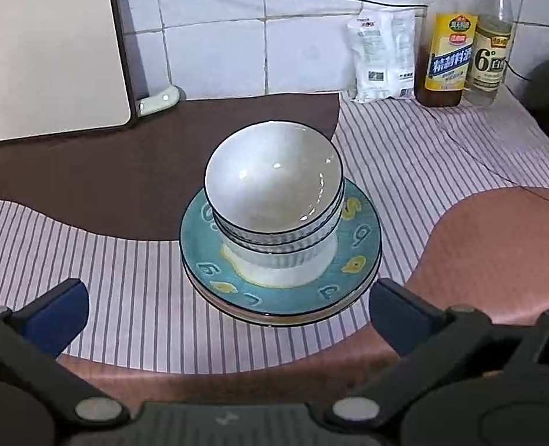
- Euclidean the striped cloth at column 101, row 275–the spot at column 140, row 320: 0.077 m
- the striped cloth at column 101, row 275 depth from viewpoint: 0.452 m
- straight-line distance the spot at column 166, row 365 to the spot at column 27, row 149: 0.424 m
